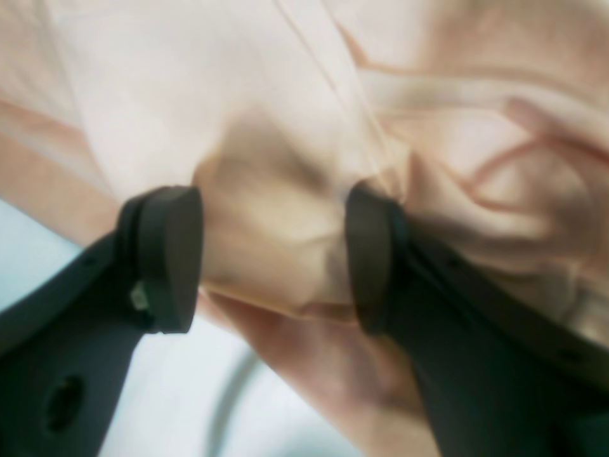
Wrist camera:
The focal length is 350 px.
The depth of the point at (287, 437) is 14.9 cm.
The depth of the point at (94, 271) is 7.2 cm.
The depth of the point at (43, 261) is 17.8 cm.
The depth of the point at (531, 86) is 9.7 cm.
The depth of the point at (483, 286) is 7.3 cm.
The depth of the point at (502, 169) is 10.4 cm.
